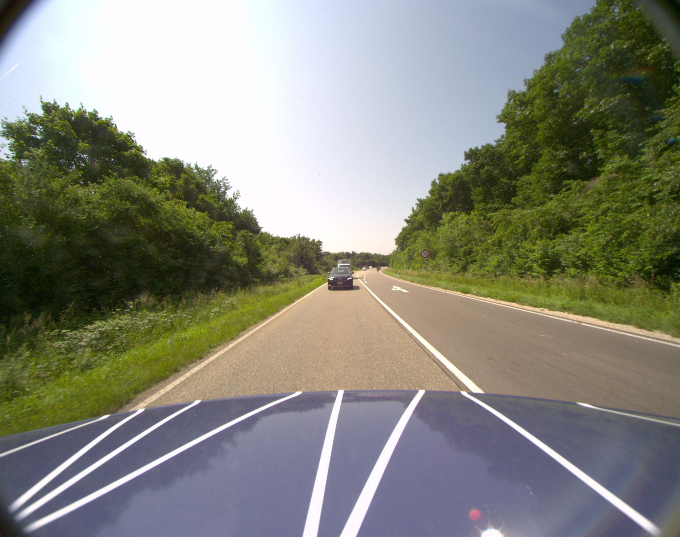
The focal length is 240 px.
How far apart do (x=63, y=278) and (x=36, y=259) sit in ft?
3.59

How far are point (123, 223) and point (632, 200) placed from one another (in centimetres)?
2198

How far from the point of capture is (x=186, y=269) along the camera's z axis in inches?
463

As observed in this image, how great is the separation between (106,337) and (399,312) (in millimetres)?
7996

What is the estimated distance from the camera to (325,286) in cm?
2300

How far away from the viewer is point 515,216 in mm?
16455

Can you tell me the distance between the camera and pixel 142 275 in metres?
9.78

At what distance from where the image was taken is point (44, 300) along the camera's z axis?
640 cm

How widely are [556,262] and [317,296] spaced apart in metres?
13.1

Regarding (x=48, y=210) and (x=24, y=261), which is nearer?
(x=24, y=261)

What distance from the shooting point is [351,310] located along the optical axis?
9467mm

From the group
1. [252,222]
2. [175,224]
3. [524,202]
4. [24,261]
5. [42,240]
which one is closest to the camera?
[24,261]

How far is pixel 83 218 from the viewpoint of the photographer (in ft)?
23.3

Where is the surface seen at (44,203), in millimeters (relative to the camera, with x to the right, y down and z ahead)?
(-8004, -1826, 6446)

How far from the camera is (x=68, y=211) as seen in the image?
7136 millimetres

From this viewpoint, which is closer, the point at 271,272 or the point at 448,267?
the point at 271,272

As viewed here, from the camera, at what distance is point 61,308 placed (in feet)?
22.5

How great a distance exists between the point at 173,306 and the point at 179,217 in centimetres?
478

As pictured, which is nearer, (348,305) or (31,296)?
(31,296)

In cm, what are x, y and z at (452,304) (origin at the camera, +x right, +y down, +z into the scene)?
(467, 140, 1005)

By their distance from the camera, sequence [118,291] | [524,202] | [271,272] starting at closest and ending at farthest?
[118,291] → [271,272] → [524,202]

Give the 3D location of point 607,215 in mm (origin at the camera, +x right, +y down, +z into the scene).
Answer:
(12371, -2555, 11077)

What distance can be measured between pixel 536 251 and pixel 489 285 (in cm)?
293
